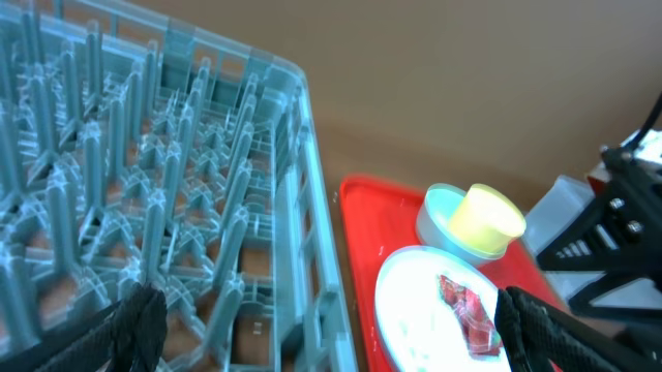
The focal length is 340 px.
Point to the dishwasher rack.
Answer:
(155, 186)

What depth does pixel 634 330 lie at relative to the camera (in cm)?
44.9

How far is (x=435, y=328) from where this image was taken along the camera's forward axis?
0.34 m

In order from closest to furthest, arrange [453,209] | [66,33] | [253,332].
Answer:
1. [253,332]
2. [66,33]
3. [453,209]

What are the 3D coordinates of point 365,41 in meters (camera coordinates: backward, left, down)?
(-0.532, -0.054, -0.231)

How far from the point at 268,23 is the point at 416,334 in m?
0.46

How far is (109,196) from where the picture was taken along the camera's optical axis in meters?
0.28

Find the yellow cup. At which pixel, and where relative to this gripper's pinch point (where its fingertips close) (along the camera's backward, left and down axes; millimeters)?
(486, 219), offset (-275, -172, 2)

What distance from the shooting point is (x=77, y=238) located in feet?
0.73

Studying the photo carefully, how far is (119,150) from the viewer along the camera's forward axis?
0.29 meters

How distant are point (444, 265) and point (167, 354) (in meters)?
0.30

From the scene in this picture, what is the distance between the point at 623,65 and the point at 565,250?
1.880ft

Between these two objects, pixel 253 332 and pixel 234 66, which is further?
pixel 234 66

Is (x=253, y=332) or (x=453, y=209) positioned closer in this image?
(x=253, y=332)

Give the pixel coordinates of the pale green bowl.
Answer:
[440, 211]

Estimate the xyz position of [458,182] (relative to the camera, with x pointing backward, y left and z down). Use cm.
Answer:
(-61.3, -23.2, -0.8)

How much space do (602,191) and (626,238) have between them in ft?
0.12

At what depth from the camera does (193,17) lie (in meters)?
0.48

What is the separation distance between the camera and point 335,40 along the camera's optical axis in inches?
20.74

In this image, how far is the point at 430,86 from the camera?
596 mm
